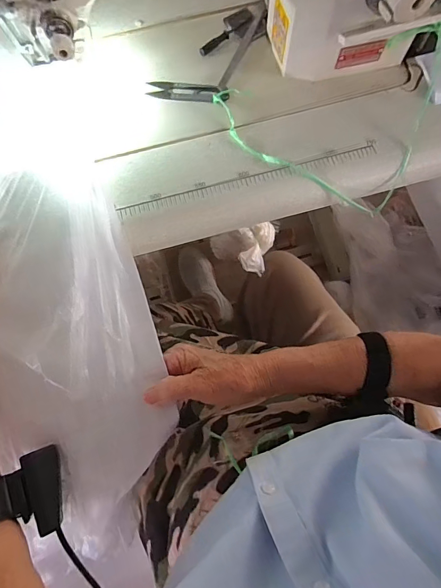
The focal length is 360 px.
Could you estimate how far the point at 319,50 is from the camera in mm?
397

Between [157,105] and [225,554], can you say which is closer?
[225,554]

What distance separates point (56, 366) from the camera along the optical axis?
12.71 inches

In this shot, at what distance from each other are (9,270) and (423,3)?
18.29 inches

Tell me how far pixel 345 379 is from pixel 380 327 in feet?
2.120

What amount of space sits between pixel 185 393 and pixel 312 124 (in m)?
0.327

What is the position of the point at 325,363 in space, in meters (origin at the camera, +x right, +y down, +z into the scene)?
(0.100, 0.066, 0.345)

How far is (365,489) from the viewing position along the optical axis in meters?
0.237

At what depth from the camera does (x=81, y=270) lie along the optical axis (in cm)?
34.9

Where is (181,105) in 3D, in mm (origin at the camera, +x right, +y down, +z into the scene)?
(-45, -220, 424)

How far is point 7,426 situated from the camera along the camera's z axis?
1.143ft

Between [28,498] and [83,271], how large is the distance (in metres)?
0.201

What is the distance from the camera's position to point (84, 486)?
0.322 metres

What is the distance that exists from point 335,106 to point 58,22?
294 mm

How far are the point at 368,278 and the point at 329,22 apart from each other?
2.168ft

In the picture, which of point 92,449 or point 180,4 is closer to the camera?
point 92,449

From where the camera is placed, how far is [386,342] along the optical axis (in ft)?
1.154

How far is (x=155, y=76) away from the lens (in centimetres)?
43.8

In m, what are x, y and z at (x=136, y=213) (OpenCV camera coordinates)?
(-0.090, -0.086, 0.388)

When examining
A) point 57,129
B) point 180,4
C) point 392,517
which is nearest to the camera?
point 392,517

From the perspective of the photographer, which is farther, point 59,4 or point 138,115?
point 138,115

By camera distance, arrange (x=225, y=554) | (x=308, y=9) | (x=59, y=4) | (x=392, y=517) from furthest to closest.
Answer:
(x=308, y=9) → (x=59, y=4) → (x=225, y=554) → (x=392, y=517)

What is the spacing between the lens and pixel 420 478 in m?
0.227
